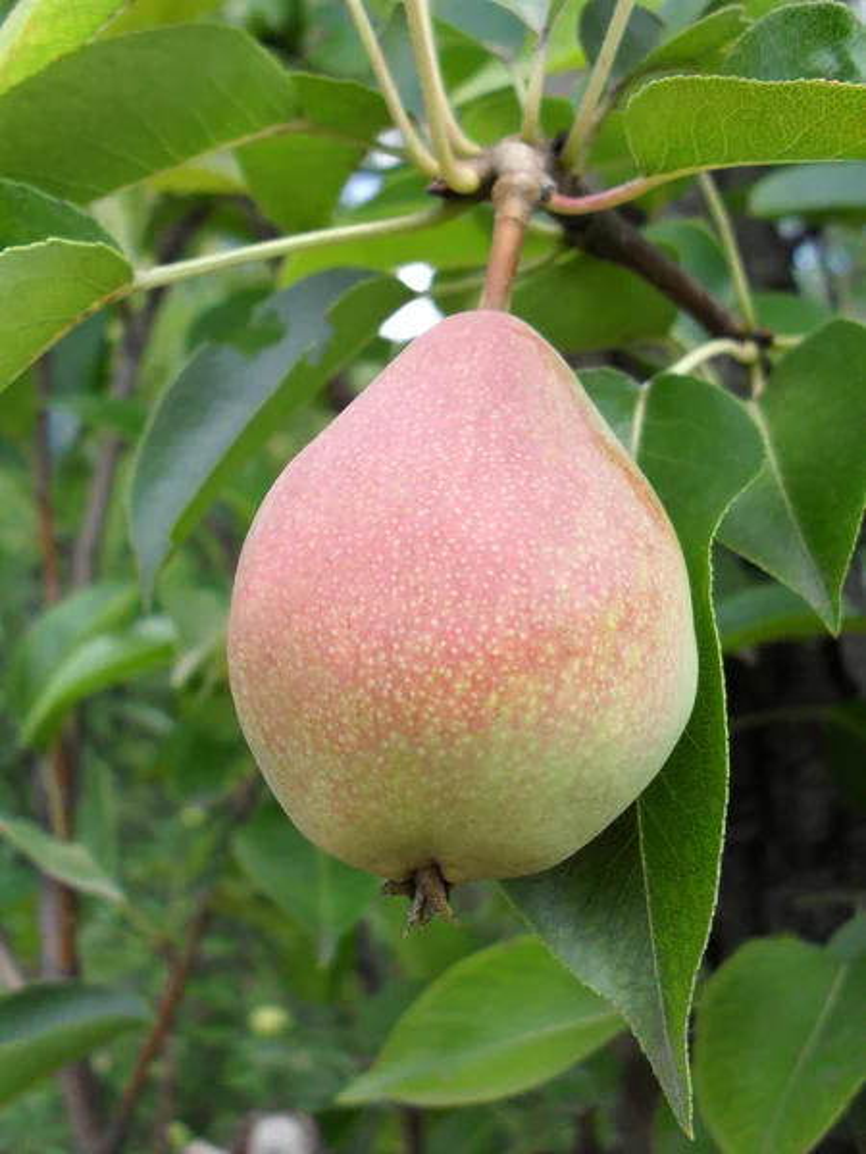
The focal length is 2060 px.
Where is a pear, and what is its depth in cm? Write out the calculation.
Pixel: (460, 618)
Endpoints: (437, 901), (489, 312)
Apparent span = sqrt((489 - 437)^2 + (901 - 312)^2) = 591 px
Real span: about 7.7 cm
Depth = focal length * real span / apparent span = 2060 * 7.7 / 591 = 26.8 cm
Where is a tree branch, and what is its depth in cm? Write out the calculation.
Pixel: (651, 268)
Endpoints: (560, 218), (749, 335)
Apparent span = sqrt((749 - 560)^2 + (335 - 218)^2) = 222 px
Real span: about 3.8 cm
Depth = focal length * real span / apparent span = 2060 * 3.8 / 222 = 35.3 cm
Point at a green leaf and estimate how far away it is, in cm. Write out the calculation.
Pixel: (684, 808)
Endpoints: (678, 1120), (695, 381)
Apparent span = sqrt((695 - 678)^2 + (1120 - 381)^2) = 739 px
Real span: about 10.5 cm
Depth = focal length * real span / apparent span = 2060 * 10.5 / 739 = 29.3 cm
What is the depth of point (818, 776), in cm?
46.4
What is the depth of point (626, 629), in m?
0.267
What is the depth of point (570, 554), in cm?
26.7
